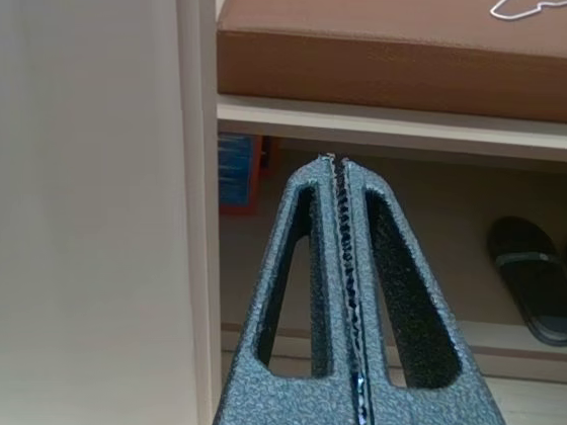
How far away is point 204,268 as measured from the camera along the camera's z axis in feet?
1.949

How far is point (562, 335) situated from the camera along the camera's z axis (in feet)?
3.233

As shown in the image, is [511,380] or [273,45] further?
[511,380]

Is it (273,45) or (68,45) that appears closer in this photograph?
(68,45)

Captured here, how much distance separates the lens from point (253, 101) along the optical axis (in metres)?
0.803

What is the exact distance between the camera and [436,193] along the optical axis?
127.4 centimetres

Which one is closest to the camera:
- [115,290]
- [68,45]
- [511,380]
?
[68,45]

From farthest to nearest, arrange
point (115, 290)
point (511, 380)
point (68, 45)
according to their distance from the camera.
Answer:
point (511, 380)
point (115, 290)
point (68, 45)

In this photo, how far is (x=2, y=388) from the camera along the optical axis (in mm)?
768

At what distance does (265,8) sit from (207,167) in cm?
33.6

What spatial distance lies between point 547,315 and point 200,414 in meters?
0.579

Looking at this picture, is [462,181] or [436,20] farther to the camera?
[462,181]

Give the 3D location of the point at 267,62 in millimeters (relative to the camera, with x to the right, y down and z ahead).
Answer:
(-20, -180, 785)

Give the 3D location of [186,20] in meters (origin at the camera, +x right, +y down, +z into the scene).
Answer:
(-0.068, -0.133, 0.454)

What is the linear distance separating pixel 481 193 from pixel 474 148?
524mm

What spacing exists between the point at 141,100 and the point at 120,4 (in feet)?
0.239

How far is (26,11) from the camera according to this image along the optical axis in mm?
456

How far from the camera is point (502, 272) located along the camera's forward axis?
3.621 feet

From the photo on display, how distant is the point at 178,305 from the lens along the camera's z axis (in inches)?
24.19

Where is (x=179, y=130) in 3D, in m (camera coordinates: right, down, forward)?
(-0.079, -0.062, 0.493)

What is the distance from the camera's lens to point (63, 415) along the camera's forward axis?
2.543 feet

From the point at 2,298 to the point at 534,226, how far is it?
35.31 inches

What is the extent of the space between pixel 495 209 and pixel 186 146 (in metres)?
0.873
